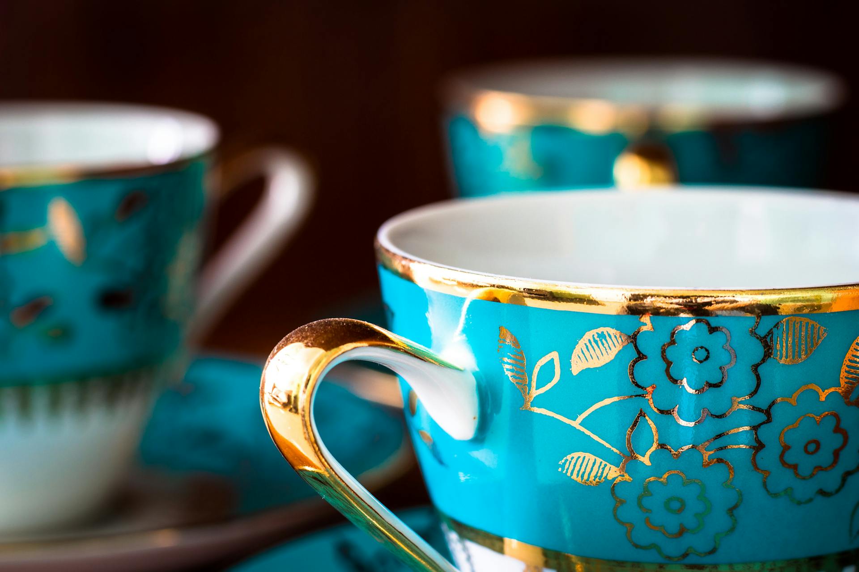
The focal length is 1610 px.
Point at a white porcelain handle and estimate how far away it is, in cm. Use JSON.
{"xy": [253, 230], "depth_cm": 34.7}
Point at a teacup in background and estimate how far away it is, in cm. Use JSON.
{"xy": [637, 124], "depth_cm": 31.2}
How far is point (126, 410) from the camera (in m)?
0.31
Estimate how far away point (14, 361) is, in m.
0.29
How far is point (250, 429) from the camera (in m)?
0.33
